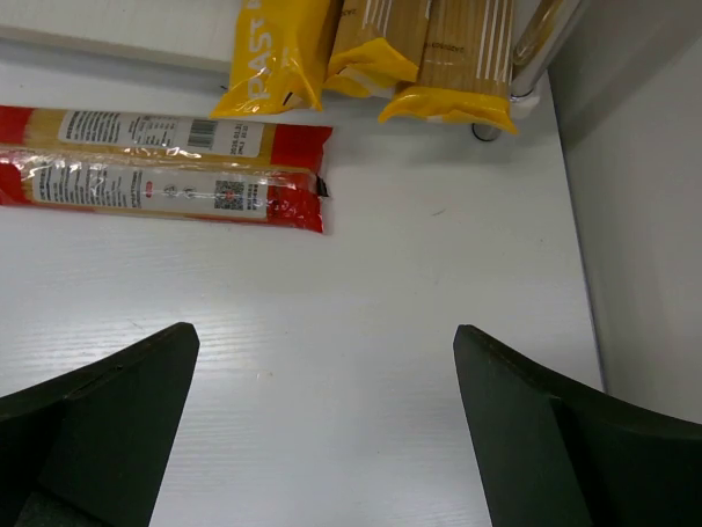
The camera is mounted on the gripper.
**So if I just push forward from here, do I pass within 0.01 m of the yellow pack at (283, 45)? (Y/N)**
N

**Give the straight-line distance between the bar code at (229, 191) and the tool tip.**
0.239 m

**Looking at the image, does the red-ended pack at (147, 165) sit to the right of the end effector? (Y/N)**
N

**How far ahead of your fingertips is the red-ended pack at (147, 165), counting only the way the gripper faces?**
0.216 m

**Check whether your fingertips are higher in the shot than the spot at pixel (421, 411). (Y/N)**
Y

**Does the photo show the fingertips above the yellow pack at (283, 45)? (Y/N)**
N

